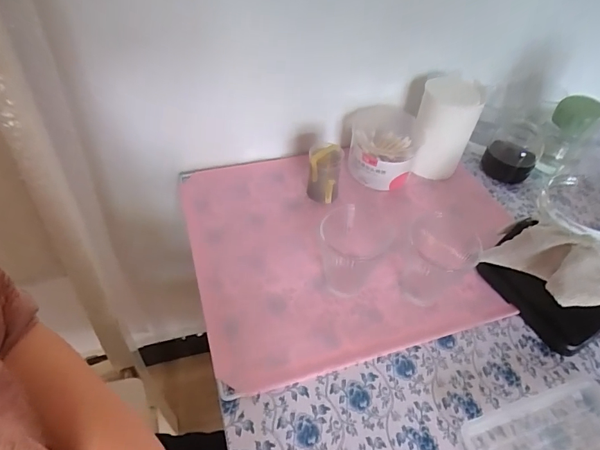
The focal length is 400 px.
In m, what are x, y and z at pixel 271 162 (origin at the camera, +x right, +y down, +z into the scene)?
(-0.043, -0.095, 0.607)

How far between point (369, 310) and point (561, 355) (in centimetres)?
21.3

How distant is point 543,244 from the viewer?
435mm

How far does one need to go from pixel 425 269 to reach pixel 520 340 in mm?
128

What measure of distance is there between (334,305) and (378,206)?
6.93 inches

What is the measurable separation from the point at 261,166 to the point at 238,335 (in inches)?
10.82

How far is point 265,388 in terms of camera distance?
386 mm

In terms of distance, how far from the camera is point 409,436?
37.2 cm

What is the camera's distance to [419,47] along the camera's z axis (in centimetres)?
51.0

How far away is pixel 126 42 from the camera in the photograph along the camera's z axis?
0.399 meters

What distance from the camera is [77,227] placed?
1.394 feet

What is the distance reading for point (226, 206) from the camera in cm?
53.6

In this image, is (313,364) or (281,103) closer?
(313,364)

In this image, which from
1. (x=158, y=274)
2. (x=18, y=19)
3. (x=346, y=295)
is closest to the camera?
(x=18, y=19)

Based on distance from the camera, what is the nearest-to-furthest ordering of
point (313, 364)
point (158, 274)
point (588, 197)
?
1. point (313, 364)
2. point (588, 197)
3. point (158, 274)

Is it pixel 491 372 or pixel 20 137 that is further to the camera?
pixel 491 372

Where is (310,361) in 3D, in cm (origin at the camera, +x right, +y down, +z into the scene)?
(1.1, 14.0, 41.0)

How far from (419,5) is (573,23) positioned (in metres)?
0.386

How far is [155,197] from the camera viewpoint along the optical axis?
634mm

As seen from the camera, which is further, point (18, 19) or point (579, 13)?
point (579, 13)

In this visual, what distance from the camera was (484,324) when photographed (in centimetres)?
45.8

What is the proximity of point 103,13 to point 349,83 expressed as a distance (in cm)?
29.1

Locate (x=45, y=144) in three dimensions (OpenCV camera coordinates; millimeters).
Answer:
(-231, -73, 364)
